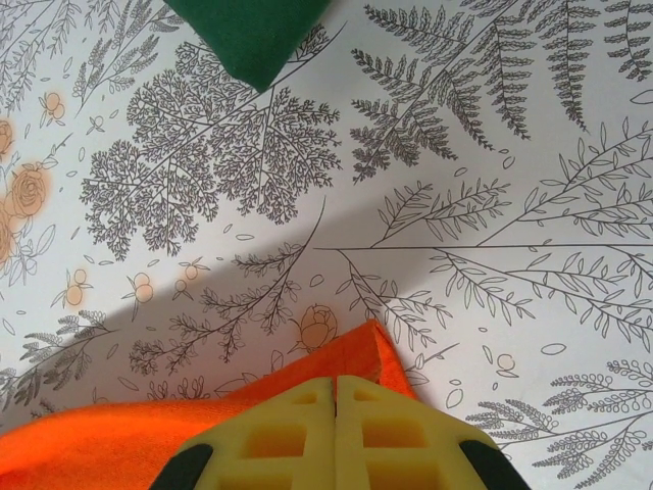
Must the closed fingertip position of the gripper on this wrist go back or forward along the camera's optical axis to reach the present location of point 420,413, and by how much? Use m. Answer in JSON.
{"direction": "back", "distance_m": 0.021}

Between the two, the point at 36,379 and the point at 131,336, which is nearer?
the point at 131,336

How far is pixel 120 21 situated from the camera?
202 millimetres

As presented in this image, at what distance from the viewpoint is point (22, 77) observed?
0.225 m

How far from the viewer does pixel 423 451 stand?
0.061 m

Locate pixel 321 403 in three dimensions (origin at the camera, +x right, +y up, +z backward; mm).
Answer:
(-1, -31, -77)

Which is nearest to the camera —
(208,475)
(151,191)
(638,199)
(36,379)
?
(208,475)

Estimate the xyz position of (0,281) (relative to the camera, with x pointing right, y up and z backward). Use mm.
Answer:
(-193, -21, -231)

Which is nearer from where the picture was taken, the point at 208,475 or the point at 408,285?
the point at 208,475

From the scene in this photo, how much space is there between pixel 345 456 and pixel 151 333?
16.3 cm

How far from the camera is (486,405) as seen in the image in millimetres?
146

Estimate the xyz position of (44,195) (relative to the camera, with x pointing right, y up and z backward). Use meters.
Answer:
(-0.159, 0.027, -0.219)

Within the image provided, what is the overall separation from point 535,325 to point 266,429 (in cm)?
11.0

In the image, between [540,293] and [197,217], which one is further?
[197,217]

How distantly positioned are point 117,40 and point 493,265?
211 millimetres

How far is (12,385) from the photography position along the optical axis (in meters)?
0.227

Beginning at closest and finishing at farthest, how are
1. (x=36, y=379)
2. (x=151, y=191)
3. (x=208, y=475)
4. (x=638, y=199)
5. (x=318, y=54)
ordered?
(x=208, y=475)
(x=638, y=199)
(x=318, y=54)
(x=151, y=191)
(x=36, y=379)

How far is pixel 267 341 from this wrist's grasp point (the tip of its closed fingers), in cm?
8.7

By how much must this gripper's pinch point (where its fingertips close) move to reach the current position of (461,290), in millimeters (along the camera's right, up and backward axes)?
(48, 18, -56)

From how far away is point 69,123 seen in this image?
0.213m

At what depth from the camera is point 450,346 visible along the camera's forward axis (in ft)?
0.493

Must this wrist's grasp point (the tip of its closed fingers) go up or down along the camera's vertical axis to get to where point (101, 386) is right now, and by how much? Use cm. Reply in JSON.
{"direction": "down", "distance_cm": 3.8}

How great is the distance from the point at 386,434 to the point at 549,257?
3.95 inches

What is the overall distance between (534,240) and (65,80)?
245mm

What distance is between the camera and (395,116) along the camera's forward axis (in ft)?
0.515

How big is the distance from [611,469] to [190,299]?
6.99 inches

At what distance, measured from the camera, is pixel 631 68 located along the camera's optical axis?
0.132m
